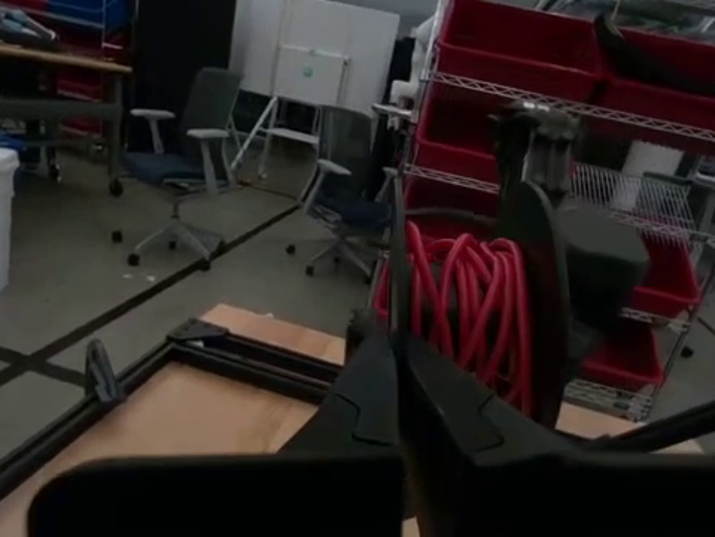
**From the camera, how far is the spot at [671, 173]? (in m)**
Approx. 2.043 meters.

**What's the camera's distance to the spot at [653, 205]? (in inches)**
Approx. 76.8 inches.

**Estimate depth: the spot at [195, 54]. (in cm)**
Approx. 376.8 centimeters.

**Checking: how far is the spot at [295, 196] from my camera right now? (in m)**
Approx. 4.713 meters.

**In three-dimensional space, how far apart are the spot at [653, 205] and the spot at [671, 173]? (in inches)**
Approx. 8.6 inches.

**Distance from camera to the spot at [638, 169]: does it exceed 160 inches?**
No.

